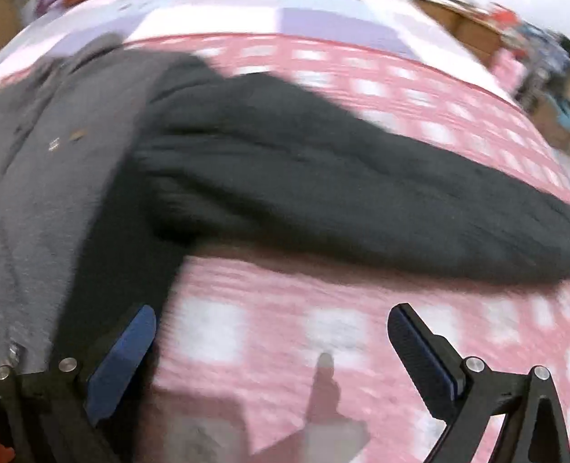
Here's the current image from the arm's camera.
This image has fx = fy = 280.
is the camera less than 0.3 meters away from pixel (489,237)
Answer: Yes.
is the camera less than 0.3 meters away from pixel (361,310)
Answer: Yes.
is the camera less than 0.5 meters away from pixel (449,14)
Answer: No.
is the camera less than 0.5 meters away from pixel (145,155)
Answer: Yes.
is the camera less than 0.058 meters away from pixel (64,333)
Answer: No.
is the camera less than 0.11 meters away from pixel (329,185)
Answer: No.
